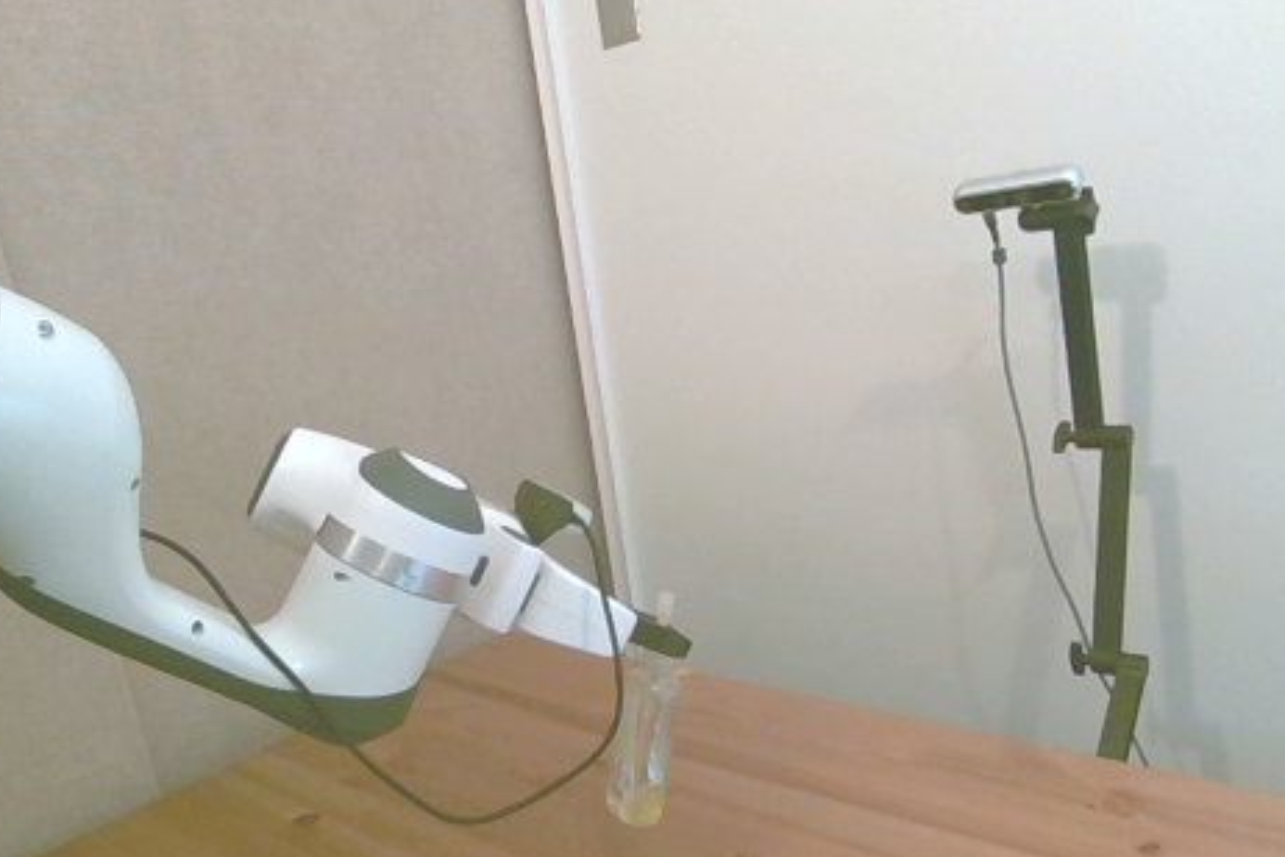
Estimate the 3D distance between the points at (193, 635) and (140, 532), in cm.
6.9
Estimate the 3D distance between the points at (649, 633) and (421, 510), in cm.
26.5
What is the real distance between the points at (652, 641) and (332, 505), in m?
0.294
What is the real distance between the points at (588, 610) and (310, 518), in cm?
19.1
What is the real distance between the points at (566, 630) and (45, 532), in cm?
33.0
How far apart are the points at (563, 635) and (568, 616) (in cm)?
1.4
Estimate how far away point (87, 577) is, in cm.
52.5
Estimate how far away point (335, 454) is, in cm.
71.5
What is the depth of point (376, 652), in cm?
64.7
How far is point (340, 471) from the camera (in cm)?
67.8
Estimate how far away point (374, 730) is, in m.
0.658
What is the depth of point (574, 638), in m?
0.744
